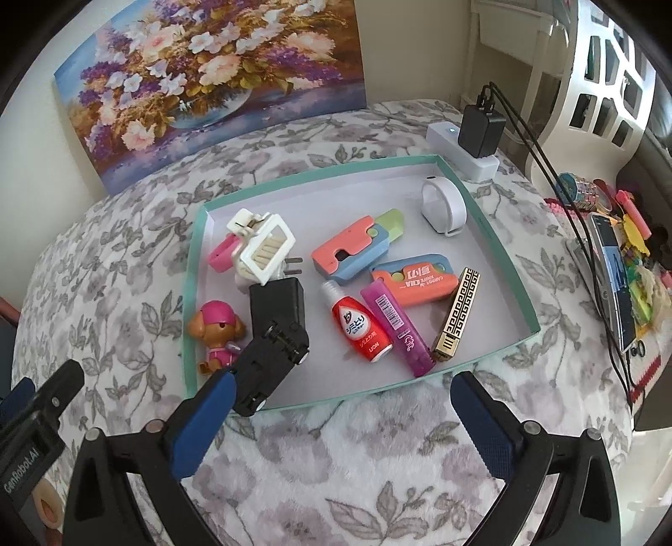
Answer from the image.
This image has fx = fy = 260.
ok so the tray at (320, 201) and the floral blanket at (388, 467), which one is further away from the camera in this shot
the tray

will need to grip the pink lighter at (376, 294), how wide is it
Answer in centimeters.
1.9 cm

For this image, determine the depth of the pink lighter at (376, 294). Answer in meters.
0.189 m

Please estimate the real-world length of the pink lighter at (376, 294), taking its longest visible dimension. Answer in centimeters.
8.0 cm

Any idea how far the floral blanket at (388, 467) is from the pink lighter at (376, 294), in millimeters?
134 mm

